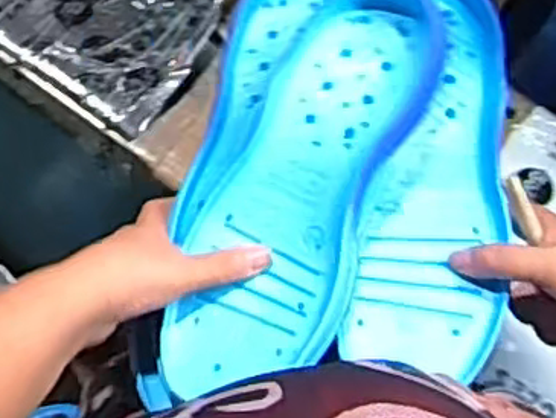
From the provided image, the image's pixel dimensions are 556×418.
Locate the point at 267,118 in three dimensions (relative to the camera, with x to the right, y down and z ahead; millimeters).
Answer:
(-8, -58, 577)

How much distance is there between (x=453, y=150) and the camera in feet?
1.970

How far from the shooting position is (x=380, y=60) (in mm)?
568

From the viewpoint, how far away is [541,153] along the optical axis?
30.07 inches

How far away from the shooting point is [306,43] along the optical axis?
0.579 meters

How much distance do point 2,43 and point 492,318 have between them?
42.6cm

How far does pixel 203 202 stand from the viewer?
0.573 metres

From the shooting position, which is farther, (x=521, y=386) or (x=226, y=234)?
(x=521, y=386)

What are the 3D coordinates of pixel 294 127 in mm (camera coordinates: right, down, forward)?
(9, -52, 572)

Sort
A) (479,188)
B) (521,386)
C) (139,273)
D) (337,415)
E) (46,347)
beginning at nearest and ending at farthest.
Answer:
(337,415) → (46,347) → (139,273) → (479,188) → (521,386)

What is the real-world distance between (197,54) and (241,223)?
0.207m

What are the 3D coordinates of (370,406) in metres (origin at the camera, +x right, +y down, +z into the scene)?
(0.029, 0.066, 0.313)

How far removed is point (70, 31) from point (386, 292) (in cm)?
33.7

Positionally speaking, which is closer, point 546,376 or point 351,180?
point 351,180

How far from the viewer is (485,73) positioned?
1.995 feet

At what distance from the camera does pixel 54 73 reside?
0.702 metres

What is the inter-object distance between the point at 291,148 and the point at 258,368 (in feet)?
0.457

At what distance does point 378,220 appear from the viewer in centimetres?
59.2

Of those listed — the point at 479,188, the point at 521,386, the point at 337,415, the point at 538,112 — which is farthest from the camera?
the point at 538,112

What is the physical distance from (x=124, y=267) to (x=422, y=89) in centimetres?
21.1

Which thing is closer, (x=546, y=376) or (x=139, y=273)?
(x=139, y=273)

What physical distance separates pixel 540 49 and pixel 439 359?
0.431 m

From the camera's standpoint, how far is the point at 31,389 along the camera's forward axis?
451mm
